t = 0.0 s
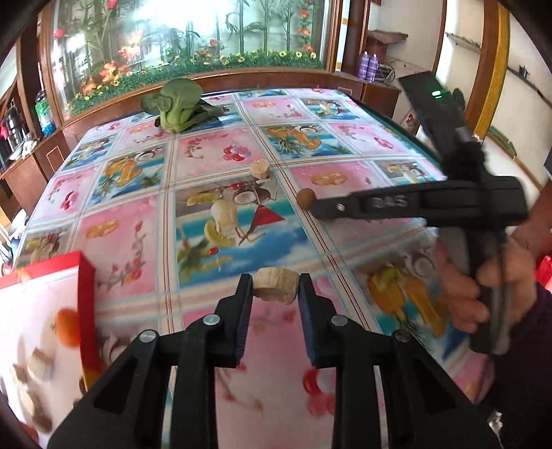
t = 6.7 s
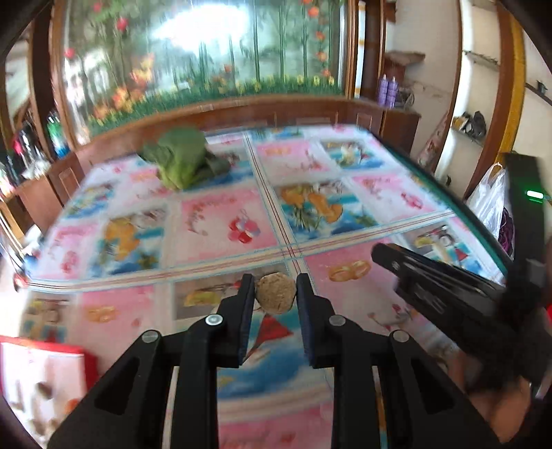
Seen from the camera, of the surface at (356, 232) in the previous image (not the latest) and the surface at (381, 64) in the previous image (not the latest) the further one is the surface at (381, 64) in the previous image (not the latest).
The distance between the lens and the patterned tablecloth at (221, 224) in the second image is 26.9 cm.
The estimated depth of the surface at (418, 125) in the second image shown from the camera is 119.4 cm.
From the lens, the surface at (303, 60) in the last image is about 98.9 cm away.
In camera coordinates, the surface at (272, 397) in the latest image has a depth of 12.9 cm.
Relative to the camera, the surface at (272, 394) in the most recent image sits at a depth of 13.1 cm.
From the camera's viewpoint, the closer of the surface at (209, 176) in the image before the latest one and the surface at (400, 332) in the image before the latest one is the surface at (400, 332) in the image before the latest one.
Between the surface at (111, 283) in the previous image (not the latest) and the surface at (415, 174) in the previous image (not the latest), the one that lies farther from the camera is the surface at (415, 174) in the previous image (not the latest).
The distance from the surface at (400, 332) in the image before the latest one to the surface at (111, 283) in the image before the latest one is 21.7 cm.
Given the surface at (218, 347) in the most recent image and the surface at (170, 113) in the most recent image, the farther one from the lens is the surface at (170, 113) in the most recent image.
